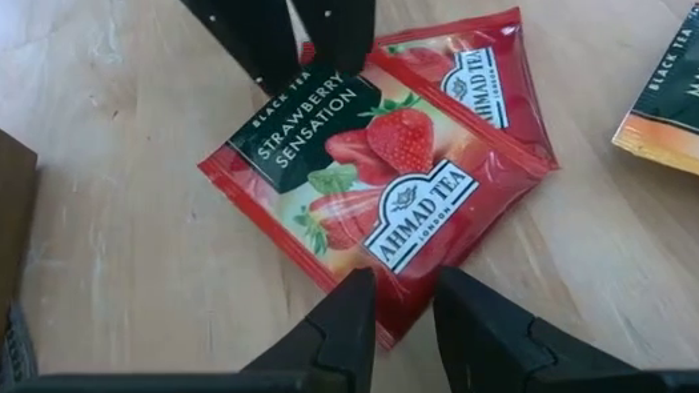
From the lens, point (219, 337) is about 11.7 centimetres away.
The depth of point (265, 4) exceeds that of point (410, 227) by 2.7 centimetres.
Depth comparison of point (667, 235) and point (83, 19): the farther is point (83, 19).
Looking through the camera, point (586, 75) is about 13.2 centimetres away.
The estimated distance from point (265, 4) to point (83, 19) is 12.7 centimetres.
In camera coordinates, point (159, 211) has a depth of 14.3 centimetres.
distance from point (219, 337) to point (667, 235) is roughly 11.9 centimetres
